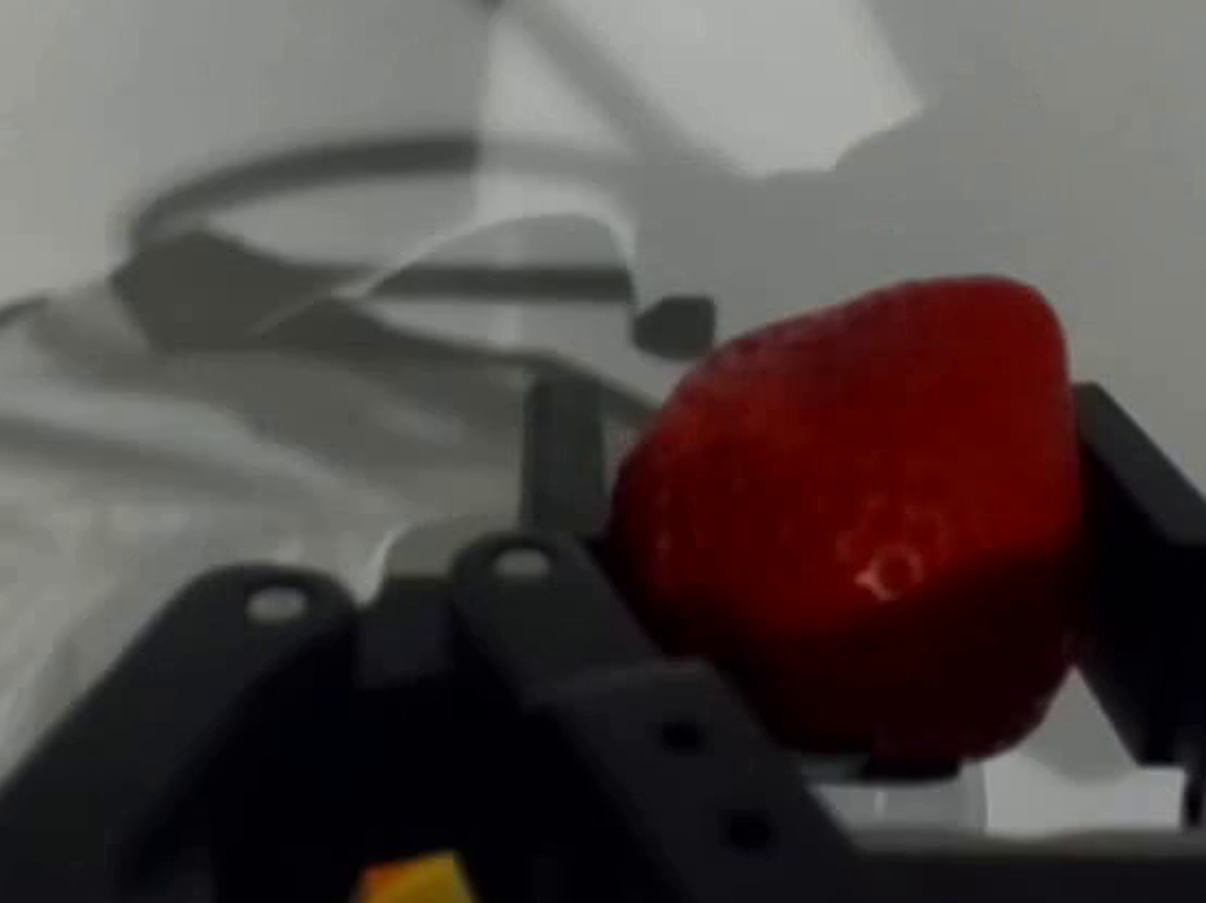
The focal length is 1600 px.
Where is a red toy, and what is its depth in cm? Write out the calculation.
Position in the image: (871, 536)
Edges: (827, 308), (858, 766)
Size in the image = √((858 - 827)² + (766 - 308)²) = 459 px
Actual size ≈ 3.9 cm
Distance from the camera = focal length × actual size / size in the image = 1600 × 3.9 / 459 = 13.6 cm
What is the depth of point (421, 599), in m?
0.128
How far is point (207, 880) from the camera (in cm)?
9.7
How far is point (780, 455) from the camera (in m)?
0.134
